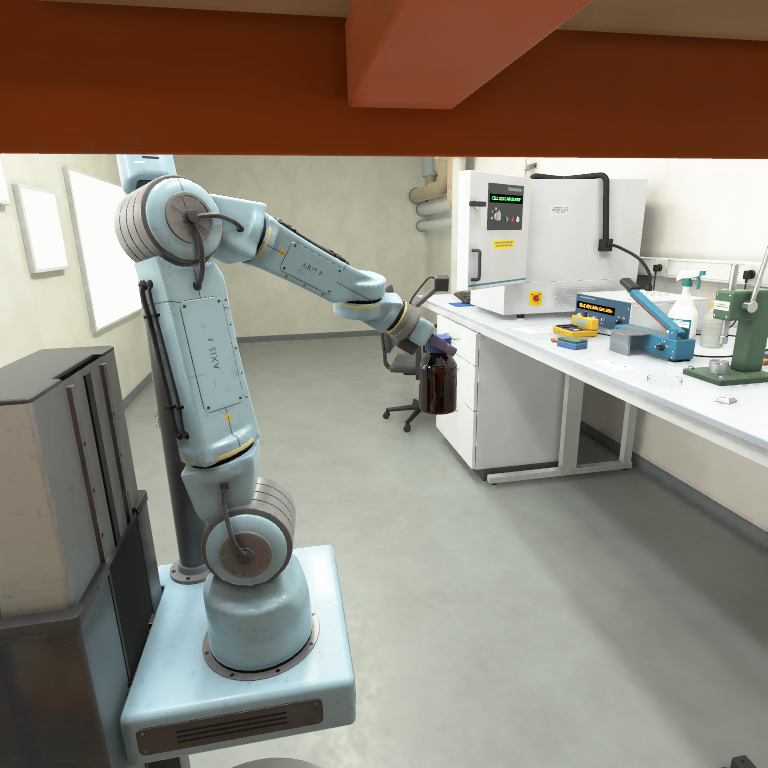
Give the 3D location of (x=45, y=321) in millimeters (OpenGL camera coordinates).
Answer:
(-1946, 359, -2939)

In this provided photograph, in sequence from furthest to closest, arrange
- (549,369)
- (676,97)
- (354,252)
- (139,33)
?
(354,252)
(549,369)
(676,97)
(139,33)

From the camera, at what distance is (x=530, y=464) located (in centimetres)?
286.0

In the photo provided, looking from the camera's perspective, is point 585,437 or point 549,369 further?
point 585,437

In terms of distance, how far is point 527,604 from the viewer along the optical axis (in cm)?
188.1

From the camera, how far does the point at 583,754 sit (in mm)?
1335

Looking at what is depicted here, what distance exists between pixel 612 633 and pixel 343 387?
3258mm

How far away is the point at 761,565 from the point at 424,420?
216.3cm

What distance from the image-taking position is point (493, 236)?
222.1cm

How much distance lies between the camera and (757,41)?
15.7 cm

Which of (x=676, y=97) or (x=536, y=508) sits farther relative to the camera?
(x=536, y=508)

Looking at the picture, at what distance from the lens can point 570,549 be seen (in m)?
2.203

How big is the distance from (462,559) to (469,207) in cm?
145.5

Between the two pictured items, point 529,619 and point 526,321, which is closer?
point 529,619

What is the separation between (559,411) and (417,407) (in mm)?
1182

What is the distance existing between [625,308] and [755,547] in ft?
3.882

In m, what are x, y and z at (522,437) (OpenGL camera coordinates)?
(0.756, -0.292, -2.792)

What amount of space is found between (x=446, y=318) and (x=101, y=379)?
2545 millimetres

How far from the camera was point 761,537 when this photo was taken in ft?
7.147

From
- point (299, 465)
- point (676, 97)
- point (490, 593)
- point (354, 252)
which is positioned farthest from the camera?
point (354, 252)

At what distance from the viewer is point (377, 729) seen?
1.415 meters

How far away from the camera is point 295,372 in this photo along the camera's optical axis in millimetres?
5239

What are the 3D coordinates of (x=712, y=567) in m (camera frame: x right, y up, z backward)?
(1.327, -0.741, -2.066)
